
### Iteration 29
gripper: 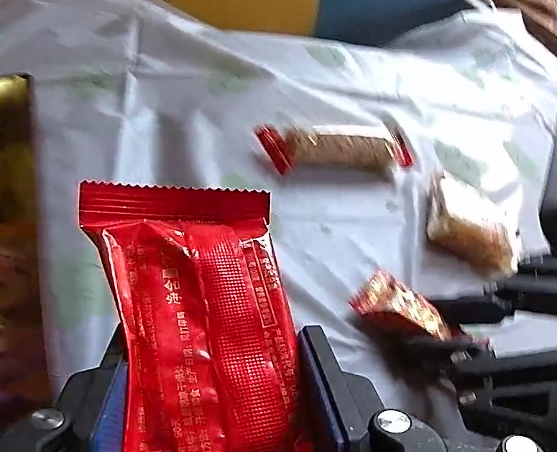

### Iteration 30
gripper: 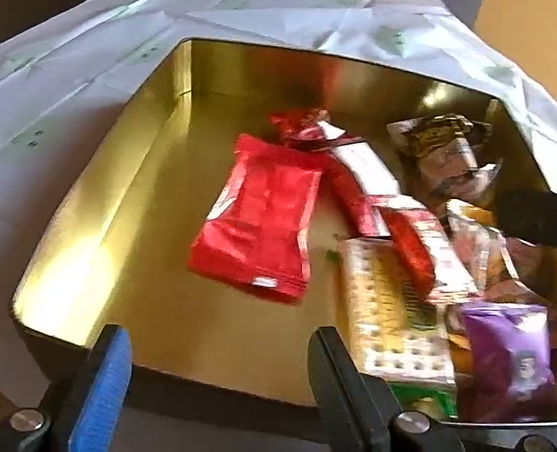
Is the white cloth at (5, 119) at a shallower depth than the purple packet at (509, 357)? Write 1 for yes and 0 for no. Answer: 0
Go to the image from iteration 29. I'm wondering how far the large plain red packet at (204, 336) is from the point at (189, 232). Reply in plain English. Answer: ~1.4 inches
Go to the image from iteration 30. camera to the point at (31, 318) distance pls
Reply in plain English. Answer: 6.3 inches, roughly.
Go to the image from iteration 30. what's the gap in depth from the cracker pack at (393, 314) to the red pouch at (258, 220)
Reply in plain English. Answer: Around 1.7 inches deeper.
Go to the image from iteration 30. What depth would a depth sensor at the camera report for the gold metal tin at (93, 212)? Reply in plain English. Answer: That's 8.7 inches.
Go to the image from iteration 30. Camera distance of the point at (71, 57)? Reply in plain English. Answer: Depth: 15.2 inches.
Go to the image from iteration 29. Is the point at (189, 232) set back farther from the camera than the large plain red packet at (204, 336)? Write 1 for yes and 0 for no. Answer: 1
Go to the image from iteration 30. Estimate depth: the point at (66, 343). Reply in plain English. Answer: Looks like 5.6 inches.
